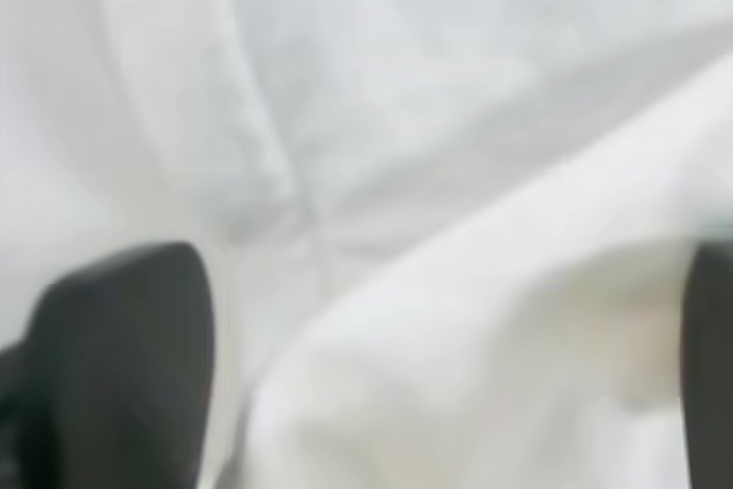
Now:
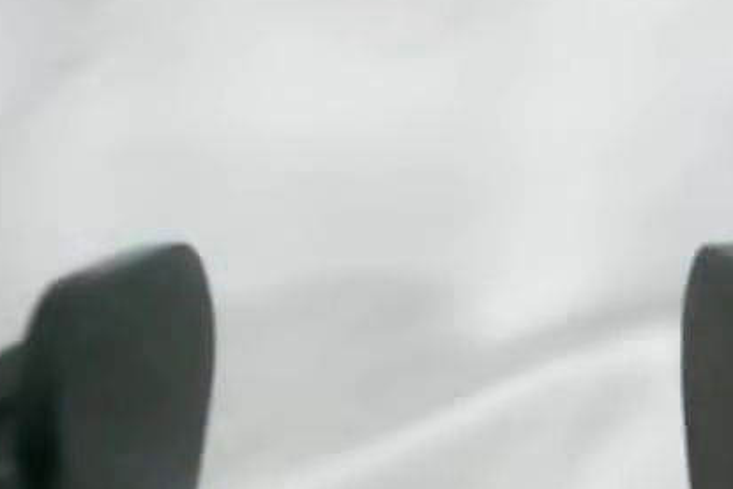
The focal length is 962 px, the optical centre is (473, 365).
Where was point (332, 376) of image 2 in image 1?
[478, 114]
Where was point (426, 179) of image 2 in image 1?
out of view
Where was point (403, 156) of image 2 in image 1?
out of view
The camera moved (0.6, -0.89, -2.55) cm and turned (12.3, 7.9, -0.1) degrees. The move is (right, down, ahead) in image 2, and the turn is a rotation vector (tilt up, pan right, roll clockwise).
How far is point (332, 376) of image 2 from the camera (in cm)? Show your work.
Same point in image 1: (478, 114)
Lens distortion: small
Corrected for the turn = (478, 114) rotated by (-12.3, -7.9, 0.1) degrees = (346, 325)
Shift in y = 325 − 376 = -51 px
Pixels from centre = 325 − 365 = -40 px
Depth = (focal length × move down − pixels from centre × move ahead) / shift = (962 × (-0.89) − (-40) × (-2.55)) / (-51) = (-856.18 − 102) / (-51) = -958.18 / (-51) = 18.8 cm
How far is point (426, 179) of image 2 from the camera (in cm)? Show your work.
Same point in image 1: out of view, so can't triangulate
Estimated depth ≈ 17.9 cm
